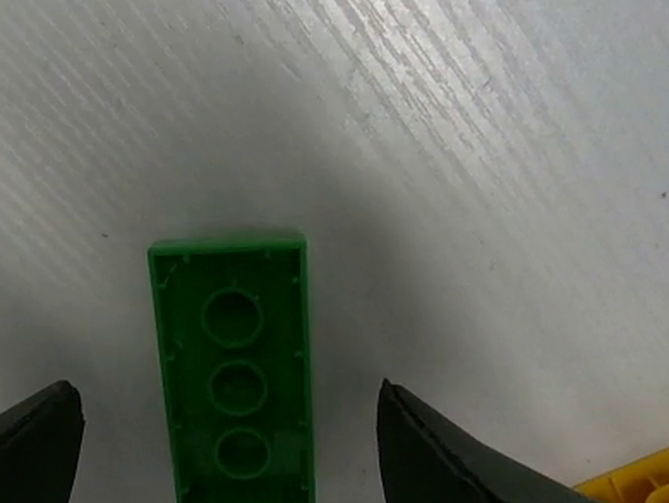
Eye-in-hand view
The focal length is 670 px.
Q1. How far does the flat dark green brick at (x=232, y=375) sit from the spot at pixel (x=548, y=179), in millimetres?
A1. They're about 78 mm apart.

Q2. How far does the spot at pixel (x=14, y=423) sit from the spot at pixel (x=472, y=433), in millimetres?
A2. They're about 103 mm apart.

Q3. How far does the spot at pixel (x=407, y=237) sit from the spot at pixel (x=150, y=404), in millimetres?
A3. They're about 70 mm apart.

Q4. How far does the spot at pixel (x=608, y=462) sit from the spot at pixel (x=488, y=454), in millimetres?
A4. They're about 77 mm apart.

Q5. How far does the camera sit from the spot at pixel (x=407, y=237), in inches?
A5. It's 5.8 in away.

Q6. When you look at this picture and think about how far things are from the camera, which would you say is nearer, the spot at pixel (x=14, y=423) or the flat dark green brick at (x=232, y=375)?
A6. The spot at pixel (x=14, y=423) is in front.

